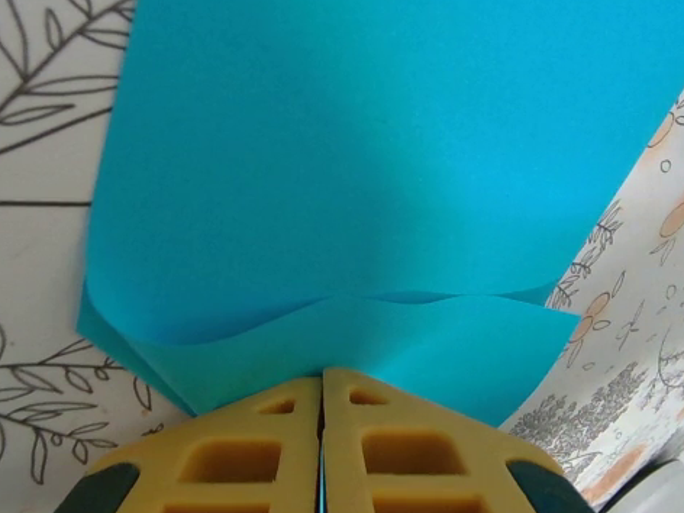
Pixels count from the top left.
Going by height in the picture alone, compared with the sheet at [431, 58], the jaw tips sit lower.
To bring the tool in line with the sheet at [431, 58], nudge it right.
